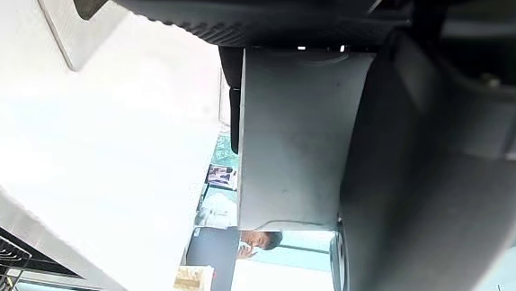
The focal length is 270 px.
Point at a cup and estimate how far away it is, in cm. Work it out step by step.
Location: (293, 139)
Edges: (300, 229), (307, 51)
Apparent span = sqrt((307 - 300)^2 + (229 - 51)^2) = 178 px
Real span ≈ 6.0 cm
Depth = focal length * real span / apparent span = 270 * 6.0 / 178 = 9.1 cm
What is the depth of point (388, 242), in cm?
6.1
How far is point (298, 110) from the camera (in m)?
0.085
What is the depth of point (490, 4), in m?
0.045
